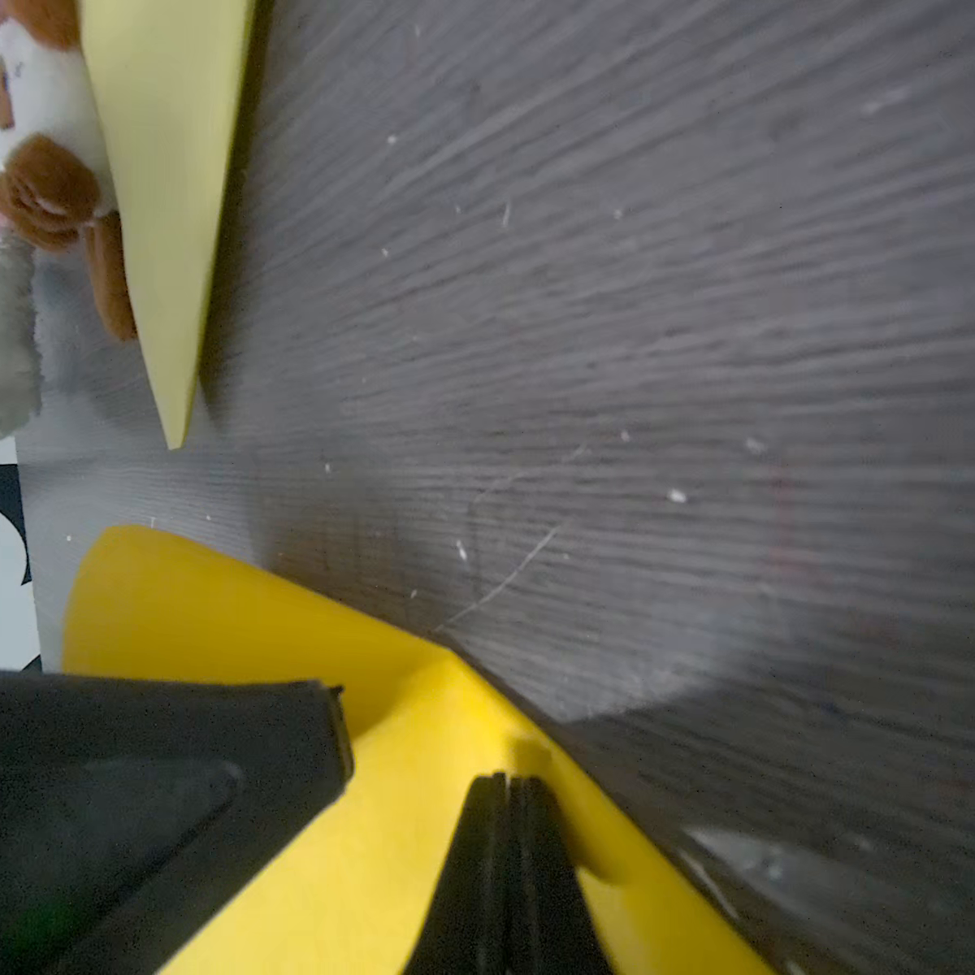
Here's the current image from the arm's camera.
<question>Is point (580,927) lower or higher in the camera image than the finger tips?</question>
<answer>lower</answer>
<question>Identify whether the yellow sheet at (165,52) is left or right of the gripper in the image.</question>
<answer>left</answer>
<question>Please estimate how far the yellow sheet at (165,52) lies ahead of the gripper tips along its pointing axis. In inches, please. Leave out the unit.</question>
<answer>4.7</answer>
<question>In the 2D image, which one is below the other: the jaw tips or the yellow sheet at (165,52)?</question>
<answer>the jaw tips</answer>
